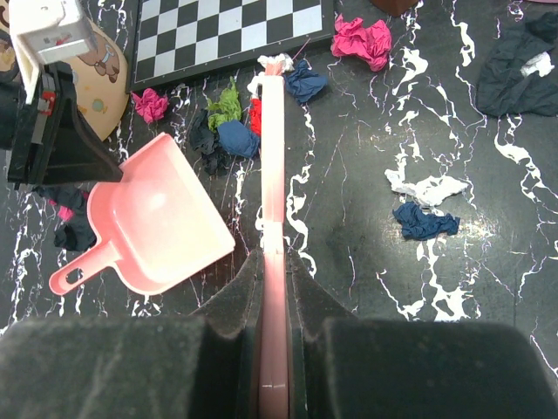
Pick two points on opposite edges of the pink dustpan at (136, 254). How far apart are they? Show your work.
True size: about 13.4 cm
Edges: (95, 185), (159, 292)
Size in pixels = sqrt((159 - 95)^2 + (292 - 185)^2) = 125 px
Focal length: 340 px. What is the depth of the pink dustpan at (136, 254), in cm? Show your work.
Depth = focal length * true size / size in pixels = 340 * 13.4 / 125 = 36.4 cm
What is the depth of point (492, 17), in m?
0.35
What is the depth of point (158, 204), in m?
0.38
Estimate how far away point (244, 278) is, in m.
0.10
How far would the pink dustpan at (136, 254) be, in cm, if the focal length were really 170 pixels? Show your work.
Depth = focal length * true size / size in pixels = 170 * 13.4 / 125 = 18.2 cm
